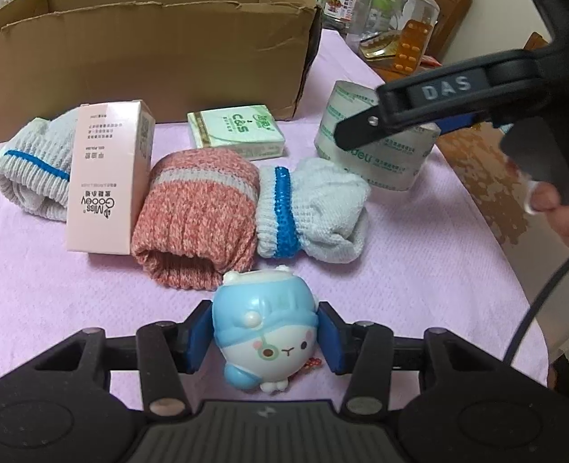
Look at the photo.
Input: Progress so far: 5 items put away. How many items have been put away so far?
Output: 5 items have been put away so far.
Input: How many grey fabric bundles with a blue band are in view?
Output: Two
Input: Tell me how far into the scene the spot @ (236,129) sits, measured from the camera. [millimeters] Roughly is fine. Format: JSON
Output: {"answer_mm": 221}
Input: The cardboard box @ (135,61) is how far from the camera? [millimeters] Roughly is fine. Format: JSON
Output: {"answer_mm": 191}
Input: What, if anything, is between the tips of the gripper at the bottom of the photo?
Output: A small light blue and white toy with a face is between the gripper's tips.
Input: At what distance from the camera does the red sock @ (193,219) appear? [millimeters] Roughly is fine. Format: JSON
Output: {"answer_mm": 150}
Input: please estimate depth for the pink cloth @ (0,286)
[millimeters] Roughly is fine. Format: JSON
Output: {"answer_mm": 139}
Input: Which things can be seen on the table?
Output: Brown cardboard box, pale pink carton, reddish rolled cloth, grey fabric bundles, green pack, pale green cylinder, light blue toy, glassware
